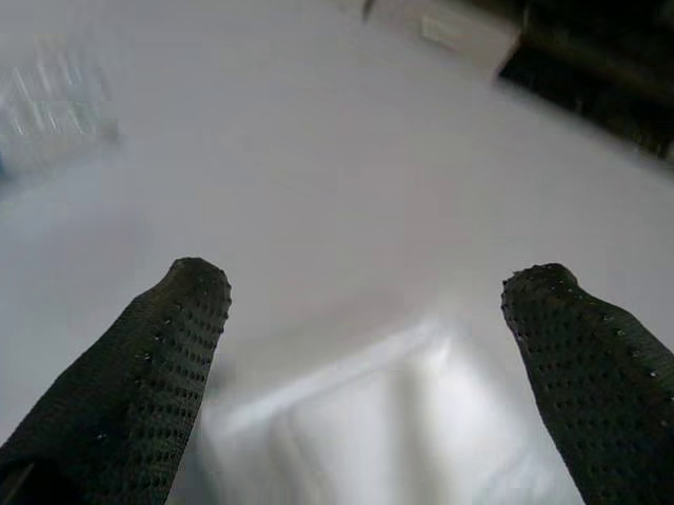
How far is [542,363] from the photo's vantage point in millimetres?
83

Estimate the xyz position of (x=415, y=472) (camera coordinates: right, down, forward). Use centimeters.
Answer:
(3.7, 9.9, 18.5)

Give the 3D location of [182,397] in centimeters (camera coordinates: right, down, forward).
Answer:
(-2.6, 2.6, 7.4)

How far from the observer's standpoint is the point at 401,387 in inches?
8.33

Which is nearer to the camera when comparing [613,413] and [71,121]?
[613,413]

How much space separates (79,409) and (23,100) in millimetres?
198

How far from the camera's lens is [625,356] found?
0.06 metres

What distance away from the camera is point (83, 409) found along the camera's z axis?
5.5cm

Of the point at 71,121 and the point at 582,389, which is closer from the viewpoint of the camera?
the point at 582,389

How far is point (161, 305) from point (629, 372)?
0.07 m

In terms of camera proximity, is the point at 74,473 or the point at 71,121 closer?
the point at 74,473

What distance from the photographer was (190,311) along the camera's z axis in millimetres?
77

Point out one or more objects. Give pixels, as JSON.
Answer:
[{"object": "white foam tray", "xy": [358, 422]}]

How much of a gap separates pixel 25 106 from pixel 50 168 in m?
0.03

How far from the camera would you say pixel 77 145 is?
0.22 metres

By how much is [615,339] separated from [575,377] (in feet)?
0.04

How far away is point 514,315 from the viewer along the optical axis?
9.5cm

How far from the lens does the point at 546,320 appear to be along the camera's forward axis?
0.08m
